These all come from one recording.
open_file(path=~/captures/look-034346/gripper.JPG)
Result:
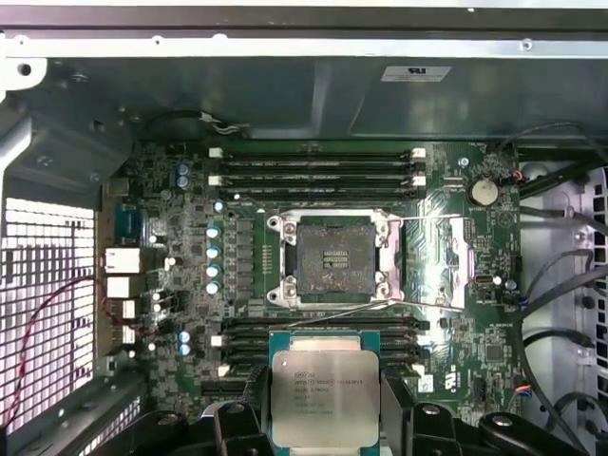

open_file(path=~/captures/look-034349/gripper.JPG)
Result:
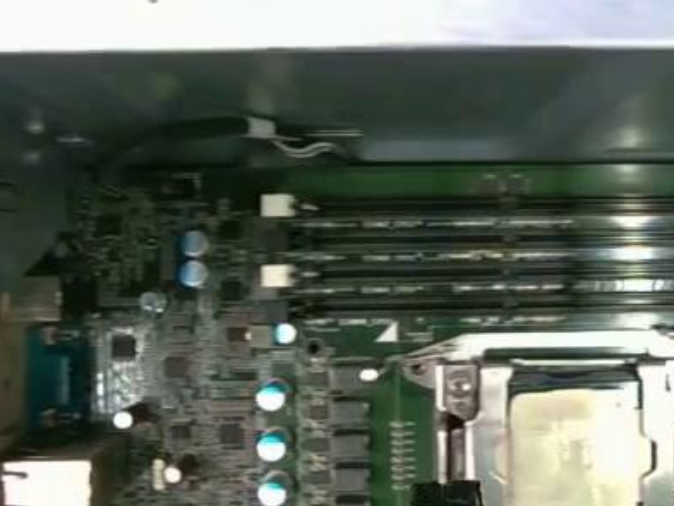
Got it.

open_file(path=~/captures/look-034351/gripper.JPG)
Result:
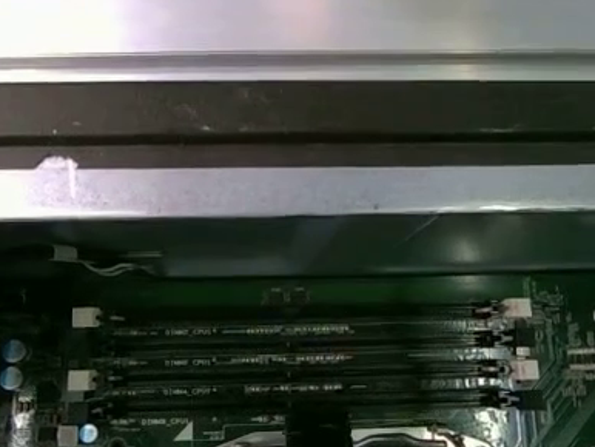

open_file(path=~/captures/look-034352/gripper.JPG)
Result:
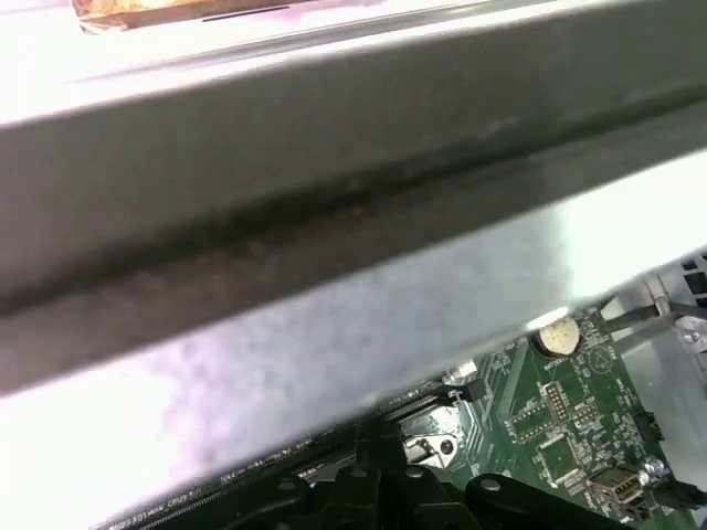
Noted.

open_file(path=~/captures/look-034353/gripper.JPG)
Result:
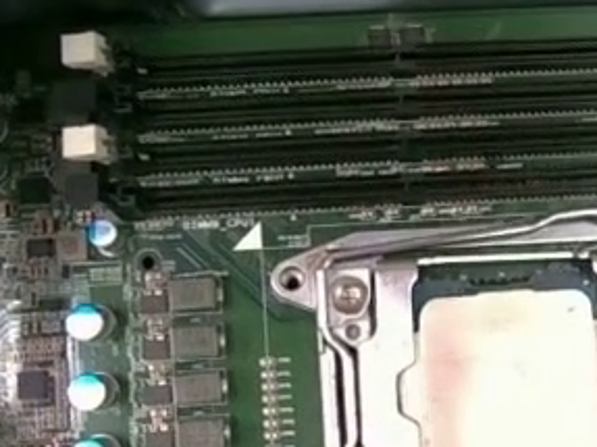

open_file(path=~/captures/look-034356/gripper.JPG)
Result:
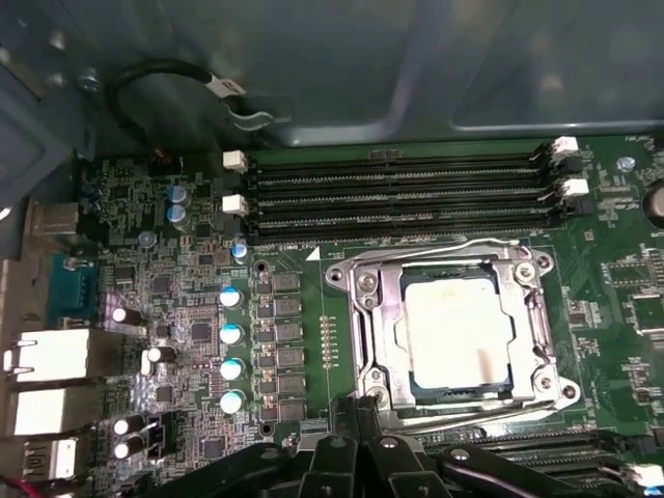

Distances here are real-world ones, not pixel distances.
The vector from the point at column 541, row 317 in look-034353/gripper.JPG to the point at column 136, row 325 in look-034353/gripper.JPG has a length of 3.6in.
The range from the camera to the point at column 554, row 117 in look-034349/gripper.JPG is 6.1in.
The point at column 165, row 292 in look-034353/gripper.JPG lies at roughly 7.5in from the camera.
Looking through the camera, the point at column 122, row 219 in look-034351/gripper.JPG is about 3.1in away.
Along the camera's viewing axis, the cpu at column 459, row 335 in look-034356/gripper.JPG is 6.7in out.
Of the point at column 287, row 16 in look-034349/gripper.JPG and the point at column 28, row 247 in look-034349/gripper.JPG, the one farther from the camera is the point at column 28, row 247 in look-034349/gripper.JPG.
